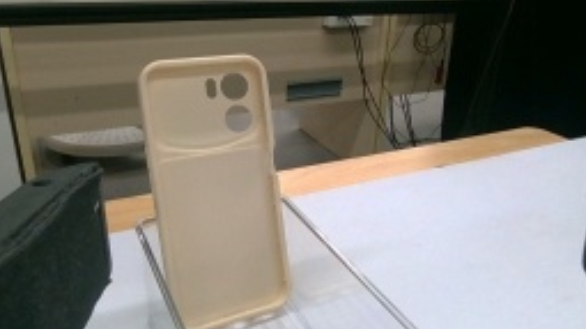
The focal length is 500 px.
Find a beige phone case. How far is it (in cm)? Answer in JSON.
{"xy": [214, 194], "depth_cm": 31.9}
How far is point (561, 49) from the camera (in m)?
1.536
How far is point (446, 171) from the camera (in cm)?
56.2
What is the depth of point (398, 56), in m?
1.826
